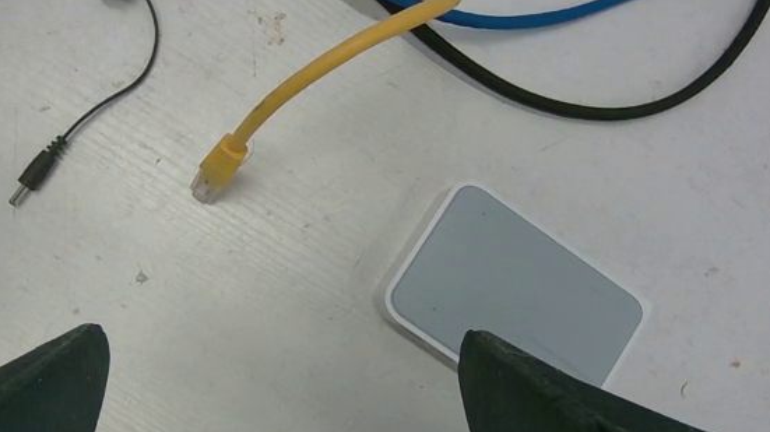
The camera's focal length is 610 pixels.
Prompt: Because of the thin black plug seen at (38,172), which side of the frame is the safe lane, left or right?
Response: right

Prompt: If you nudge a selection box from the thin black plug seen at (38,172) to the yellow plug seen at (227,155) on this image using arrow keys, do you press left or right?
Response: right

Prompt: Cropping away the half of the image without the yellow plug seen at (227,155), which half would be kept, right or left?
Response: left

